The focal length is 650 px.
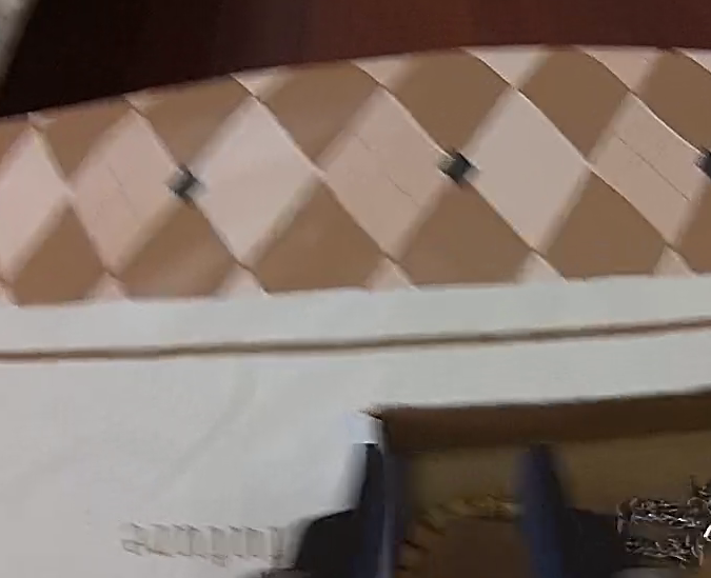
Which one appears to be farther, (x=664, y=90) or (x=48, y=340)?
(x=664, y=90)

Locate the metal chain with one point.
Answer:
[690,517]

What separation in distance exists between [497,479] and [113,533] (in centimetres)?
15.2

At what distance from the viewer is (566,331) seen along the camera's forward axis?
0.811ft

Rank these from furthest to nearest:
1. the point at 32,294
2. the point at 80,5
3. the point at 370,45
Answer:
the point at 80,5, the point at 370,45, the point at 32,294

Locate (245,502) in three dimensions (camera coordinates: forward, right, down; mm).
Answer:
(234, -43, 80)

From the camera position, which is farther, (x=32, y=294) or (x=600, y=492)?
(x=32, y=294)

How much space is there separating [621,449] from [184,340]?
178 mm

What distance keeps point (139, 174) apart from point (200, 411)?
115 mm

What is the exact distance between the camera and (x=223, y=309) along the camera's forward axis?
26.1 cm

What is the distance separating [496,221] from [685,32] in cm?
84.7

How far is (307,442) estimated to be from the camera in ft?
0.79

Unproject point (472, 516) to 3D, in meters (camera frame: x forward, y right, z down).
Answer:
(0.221, 0.041, 0.082)

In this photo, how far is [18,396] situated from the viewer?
10.06 inches

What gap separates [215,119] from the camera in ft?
0.96

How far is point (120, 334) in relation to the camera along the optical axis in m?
0.26

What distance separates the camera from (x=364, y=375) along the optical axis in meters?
0.25

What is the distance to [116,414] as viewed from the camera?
0.819 ft
